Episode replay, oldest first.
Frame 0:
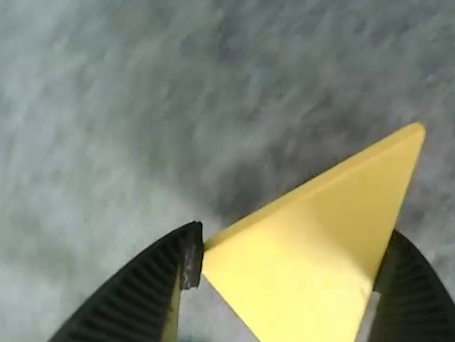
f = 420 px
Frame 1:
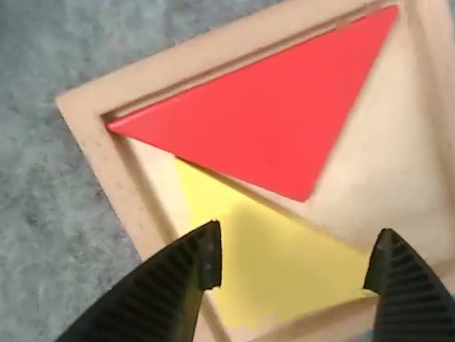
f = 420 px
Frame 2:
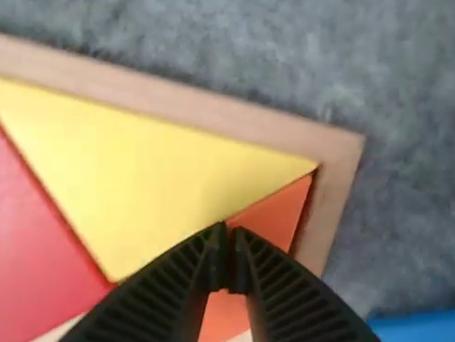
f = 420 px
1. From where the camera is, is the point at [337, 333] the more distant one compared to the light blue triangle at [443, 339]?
No
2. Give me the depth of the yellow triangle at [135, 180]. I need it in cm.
It's roughly 11.8 centimeters from the lens.
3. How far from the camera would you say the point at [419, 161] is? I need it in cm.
The camera is 12.8 centimeters from the point at [419, 161].
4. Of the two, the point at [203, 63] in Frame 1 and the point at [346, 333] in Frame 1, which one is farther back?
The point at [346, 333] in Frame 1 is farther.
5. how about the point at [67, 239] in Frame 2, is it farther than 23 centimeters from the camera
No
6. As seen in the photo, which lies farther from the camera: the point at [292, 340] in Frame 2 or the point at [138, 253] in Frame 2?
The point at [138, 253] in Frame 2, it's more distant.
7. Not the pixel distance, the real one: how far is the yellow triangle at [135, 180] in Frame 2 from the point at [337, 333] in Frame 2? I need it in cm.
Straight line: 6.6 centimeters.
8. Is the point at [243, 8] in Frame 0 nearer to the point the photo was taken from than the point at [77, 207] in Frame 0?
Yes
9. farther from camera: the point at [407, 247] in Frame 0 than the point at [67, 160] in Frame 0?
No
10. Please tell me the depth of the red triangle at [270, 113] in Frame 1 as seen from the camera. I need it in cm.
It's roughly 13.7 centimeters from the lens.
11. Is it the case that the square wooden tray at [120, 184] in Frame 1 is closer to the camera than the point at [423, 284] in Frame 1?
No
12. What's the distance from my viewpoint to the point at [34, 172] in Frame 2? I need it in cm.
That's 11.9 centimeters.
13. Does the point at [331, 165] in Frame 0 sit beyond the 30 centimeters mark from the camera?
No
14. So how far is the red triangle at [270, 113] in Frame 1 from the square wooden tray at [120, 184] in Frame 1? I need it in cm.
Roughly 5.3 centimeters in a straight line.
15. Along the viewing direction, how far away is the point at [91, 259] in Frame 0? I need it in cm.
Close to 14.9 centimeters.
